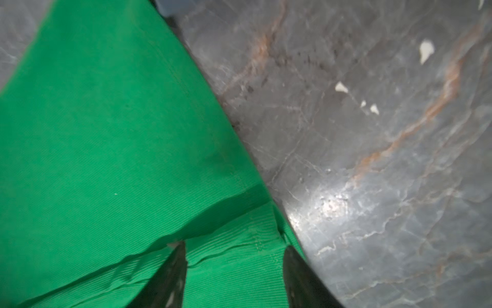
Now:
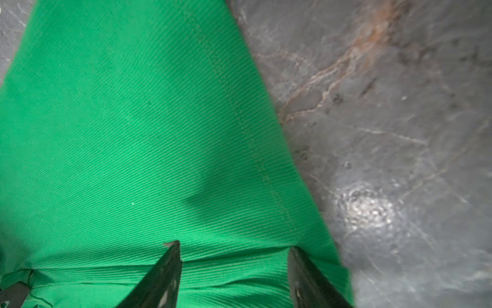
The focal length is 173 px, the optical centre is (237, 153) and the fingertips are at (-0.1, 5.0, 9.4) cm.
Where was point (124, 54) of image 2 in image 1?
[105, 73]
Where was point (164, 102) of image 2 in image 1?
[138, 103]
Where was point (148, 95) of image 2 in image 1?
[125, 99]
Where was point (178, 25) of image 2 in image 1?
[145, 49]
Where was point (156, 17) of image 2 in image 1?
[129, 45]
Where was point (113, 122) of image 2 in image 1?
[95, 126]
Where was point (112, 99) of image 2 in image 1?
[95, 107]
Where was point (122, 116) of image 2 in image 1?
[103, 119]
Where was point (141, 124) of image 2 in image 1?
[120, 123]
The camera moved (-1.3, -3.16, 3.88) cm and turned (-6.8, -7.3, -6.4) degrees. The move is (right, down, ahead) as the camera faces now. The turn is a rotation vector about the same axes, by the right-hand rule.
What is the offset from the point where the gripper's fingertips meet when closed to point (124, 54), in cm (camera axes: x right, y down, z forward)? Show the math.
Same point in image 1: (105, 73)
Lens distortion: small
Without the rotation = (105, 73) rotated by (6.8, 7.3, 6.4) degrees = (140, 41)
Disparity in x = 140 - 124 = 16 px
Pixels from centre = 140 - 237 = -97 px
Depth = (focal length · move right - pixels from centre · move ahead) / disparity = (173 · (-1.3) - (-97) · 3.88) / 16 = (-224.9 - (-376.36)) / 16 = 151.46 / 16 = 9.5 cm
Right of the camera ≈ -6.1 cm
Down from the camera ≈ -5.1 cm
Offset = (right, down, depth) - fingertips = (-6.1, -5.1, 9.5) - (-0.1, 5.0, 9.4) = (-6.0, -10.1, 0.1) cm
Would closing now pinch that exact spot? no
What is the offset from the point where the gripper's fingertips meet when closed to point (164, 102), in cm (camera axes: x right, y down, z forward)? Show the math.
Same point in image 1: (138, 103)
Lens distortion: small
Without the rotation = (138, 103) rotated by (6.8, 7.3, 6.4) degrees = (169, 74)
Disparity in y = 74 - 102 = -28 px
Pixels from centre = 74 - 153 = -79 px
Depth = (focal length · move down - pixels from centre · move ahead) / disparity = (173 · (-3.16) - (-79) · 3.88) / (-28) = (-546.68 - (-306.52)) / (-28) = -240.16 / (-28) = 8.6 cm
Right of the camera = (x - centre x) · depth / focal length = (164 - 237) · 8.6 / 173 = -3.6 cm
Down from the camera = (y - centre y) · depth / focal length = (102 - 153) · 8.6 / 173 = -2.5 cm
Offset = (right, down, depth) - fingertips = (-3.6, -2.5, 8.6) - (-0.1, 5.0, 9.4) = (-3.5, -7.5, -0.8) cm
Would closing now pinch that exact spot? no
